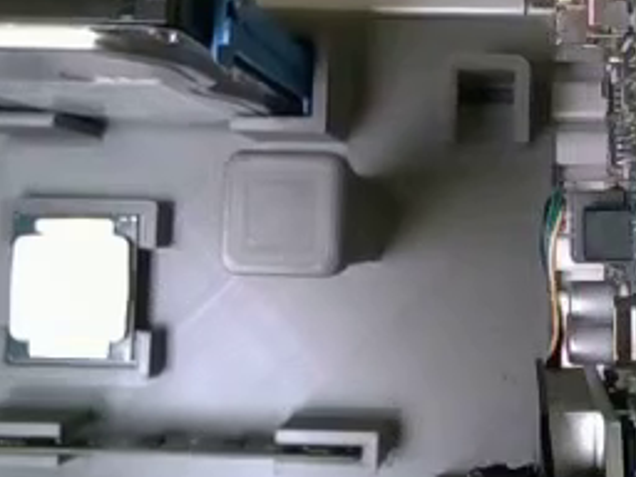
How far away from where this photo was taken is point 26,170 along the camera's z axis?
39.6cm

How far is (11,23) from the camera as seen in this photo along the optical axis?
0.777ft

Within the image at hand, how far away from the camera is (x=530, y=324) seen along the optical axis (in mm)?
360

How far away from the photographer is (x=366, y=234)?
1.211 ft

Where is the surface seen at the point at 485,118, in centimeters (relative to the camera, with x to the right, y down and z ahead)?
(6.1, -4.4, 35.3)

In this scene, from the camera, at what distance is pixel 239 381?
0.380 metres

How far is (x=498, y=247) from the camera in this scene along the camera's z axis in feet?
1.187

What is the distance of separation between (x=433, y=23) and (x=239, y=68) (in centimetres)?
11.7

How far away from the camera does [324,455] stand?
0.351 meters

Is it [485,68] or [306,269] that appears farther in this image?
[485,68]

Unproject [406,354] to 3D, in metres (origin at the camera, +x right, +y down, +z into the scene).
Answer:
(0.034, 0.042, 0.369)

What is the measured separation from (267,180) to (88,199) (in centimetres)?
16.5

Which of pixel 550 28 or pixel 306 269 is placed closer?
pixel 306 269

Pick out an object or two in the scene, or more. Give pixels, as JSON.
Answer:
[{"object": "gpu", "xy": [612, 182]}]

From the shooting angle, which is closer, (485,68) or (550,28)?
(485,68)

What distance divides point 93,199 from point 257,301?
0.071 meters

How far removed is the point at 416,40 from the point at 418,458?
0.510 feet

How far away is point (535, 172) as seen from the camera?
14.13 inches
